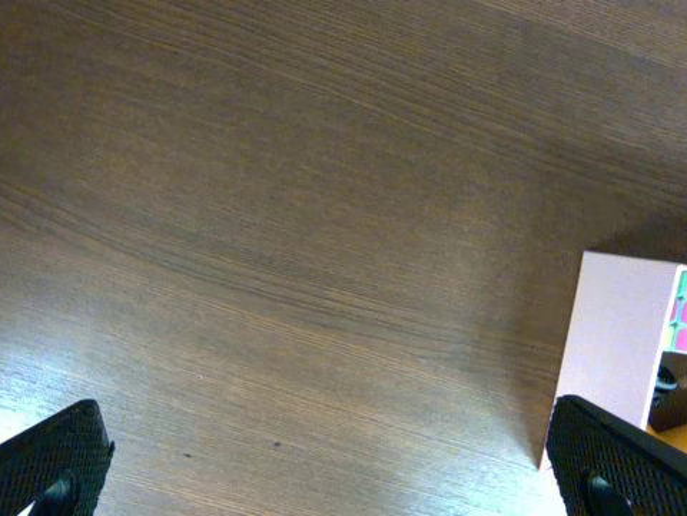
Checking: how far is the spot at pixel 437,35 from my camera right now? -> 356 mm.
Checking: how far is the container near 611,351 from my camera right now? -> 317 mm.
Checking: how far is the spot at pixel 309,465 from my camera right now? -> 381 mm.
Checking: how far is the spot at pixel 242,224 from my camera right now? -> 363 mm.
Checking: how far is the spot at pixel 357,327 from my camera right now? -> 372 mm.
